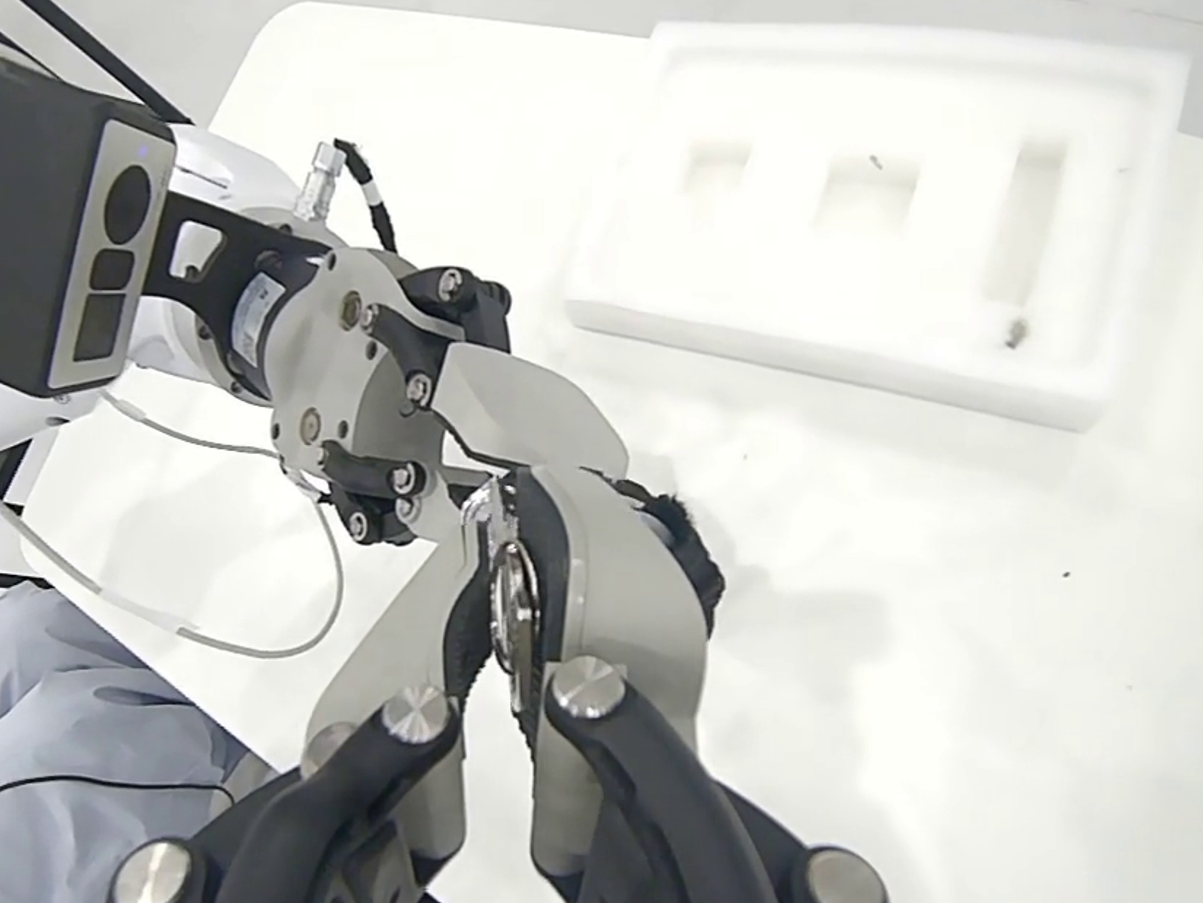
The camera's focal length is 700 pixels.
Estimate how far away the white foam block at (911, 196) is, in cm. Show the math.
Actual size ≈ 29.8 cm
Edges: (628, 138), (1147, 246)
Apparent size = √((1147 - 628)² + (246 - 138)²) = 530 px
Depth = focal length × actual size / apparent size = 700 × 29.8 / 530 = 39.4 cm
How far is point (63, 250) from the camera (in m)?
0.147
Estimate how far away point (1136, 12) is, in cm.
90.1
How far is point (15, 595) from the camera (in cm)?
77.5
